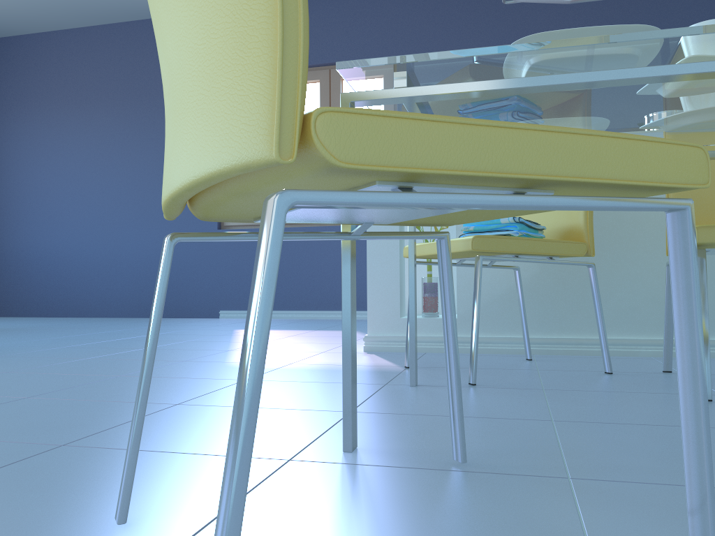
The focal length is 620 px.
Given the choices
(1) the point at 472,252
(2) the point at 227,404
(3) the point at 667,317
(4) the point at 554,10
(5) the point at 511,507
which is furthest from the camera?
(4) the point at 554,10

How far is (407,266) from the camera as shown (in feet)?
8.95

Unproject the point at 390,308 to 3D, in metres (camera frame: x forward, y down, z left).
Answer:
(2.38, 0.15, -0.13)

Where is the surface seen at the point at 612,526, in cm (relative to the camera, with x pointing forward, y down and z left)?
(65, 27, -27)

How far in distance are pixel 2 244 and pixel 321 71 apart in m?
3.22

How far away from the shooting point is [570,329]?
7.27 feet

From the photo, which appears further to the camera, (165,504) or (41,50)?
(41,50)

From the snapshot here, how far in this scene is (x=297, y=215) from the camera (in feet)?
2.10

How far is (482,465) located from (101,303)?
16.2ft

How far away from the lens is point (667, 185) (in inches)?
20.8

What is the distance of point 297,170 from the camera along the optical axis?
0.43m

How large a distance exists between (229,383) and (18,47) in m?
5.21

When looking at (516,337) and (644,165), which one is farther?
(516,337)

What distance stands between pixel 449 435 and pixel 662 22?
4.18 meters

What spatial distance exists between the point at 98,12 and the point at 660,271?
15.7 ft

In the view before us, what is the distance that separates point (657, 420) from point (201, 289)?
4257 mm

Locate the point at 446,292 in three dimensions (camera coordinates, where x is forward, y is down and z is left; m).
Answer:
(0.87, 0.03, -0.12)

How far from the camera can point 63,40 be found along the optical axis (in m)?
5.38

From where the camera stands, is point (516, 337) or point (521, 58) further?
point (516, 337)

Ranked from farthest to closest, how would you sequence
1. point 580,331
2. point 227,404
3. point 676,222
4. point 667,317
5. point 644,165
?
point 580,331
point 667,317
point 227,404
point 676,222
point 644,165

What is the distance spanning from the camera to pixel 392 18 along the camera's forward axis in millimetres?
4667

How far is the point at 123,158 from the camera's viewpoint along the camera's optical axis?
520 cm

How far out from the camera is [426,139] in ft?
1.39
